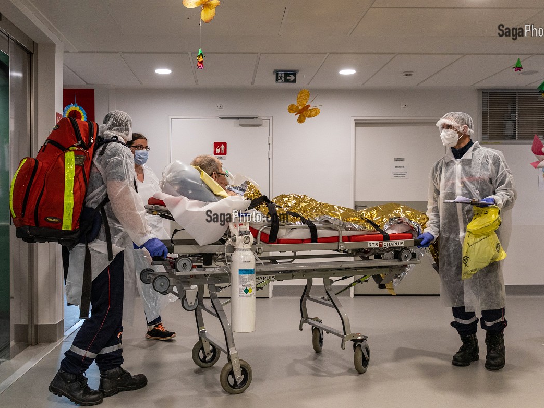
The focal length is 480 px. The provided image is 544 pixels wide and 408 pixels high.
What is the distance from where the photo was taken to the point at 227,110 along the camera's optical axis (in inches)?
217

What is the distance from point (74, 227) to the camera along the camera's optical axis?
2.20m

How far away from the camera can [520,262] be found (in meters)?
5.65

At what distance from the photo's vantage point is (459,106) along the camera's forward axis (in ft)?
18.5

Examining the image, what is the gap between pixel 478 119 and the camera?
5656 mm

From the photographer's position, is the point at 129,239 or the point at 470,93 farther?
the point at 470,93

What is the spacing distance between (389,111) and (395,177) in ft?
2.49

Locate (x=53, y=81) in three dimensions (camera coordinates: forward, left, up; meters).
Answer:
(3.51, 1.63, 0.91)

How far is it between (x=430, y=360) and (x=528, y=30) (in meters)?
2.48

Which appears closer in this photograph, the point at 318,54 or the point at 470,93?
the point at 318,54

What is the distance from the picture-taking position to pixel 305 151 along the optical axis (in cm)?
558

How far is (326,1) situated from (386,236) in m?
1.53

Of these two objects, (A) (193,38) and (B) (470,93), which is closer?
(A) (193,38)

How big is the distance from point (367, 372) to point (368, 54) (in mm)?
2625

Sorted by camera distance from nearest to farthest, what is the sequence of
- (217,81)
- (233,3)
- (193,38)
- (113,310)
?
(113,310)
(233,3)
(193,38)
(217,81)

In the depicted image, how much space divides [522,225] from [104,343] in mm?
5004

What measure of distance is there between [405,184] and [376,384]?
3340mm

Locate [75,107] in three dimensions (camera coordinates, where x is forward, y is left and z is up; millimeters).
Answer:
(3229, 1345, 661)

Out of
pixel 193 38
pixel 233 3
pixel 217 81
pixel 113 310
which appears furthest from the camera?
pixel 217 81

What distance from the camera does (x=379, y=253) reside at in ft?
9.46

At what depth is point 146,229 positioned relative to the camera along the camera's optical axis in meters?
2.31

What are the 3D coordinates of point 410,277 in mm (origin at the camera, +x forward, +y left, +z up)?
(5543, -1580, -845)

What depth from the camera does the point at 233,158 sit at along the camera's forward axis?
18.1 feet
